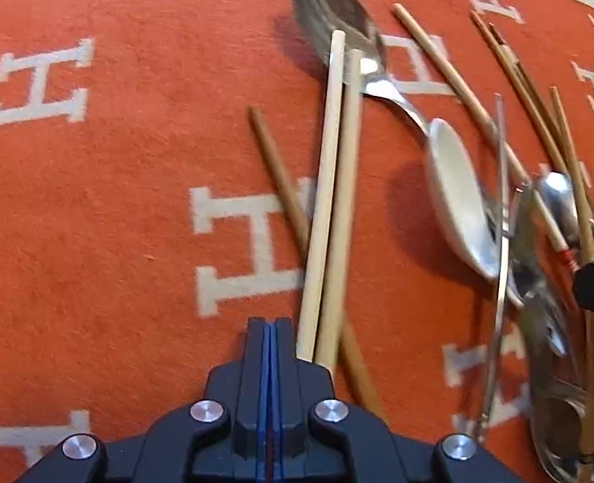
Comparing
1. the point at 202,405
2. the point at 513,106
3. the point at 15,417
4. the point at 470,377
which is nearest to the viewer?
the point at 202,405

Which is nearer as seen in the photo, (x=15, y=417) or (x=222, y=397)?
(x=222, y=397)

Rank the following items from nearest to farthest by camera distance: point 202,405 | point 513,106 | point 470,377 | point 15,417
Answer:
point 202,405 < point 15,417 < point 470,377 < point 513,106

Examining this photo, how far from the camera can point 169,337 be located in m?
0.128

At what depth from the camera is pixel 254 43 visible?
0.165 meters

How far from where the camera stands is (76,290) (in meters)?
0.124

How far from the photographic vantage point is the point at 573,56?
0.771ft

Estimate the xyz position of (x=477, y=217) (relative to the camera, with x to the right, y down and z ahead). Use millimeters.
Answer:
(69, -9, 148)

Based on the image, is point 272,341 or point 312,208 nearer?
point 272,341

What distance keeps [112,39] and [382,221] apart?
0.137 m

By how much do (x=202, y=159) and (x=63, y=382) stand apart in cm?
9.4

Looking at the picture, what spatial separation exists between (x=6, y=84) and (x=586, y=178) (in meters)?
0.304

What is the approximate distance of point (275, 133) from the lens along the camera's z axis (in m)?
0.156

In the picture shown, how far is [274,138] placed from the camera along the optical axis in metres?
0.155

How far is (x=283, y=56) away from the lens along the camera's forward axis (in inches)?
6.58

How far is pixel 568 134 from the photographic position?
18.5 cm

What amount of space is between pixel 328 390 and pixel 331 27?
0.141 metres

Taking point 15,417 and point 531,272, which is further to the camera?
point 531,272

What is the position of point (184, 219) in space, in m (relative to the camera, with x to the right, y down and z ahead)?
(-0.039, -0.007, 0.139)

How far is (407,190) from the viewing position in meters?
0.164

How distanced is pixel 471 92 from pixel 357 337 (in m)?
0.131

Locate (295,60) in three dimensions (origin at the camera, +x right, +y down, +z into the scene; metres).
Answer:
(0.000, -0.079, 0.168)

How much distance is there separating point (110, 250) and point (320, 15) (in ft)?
0.411
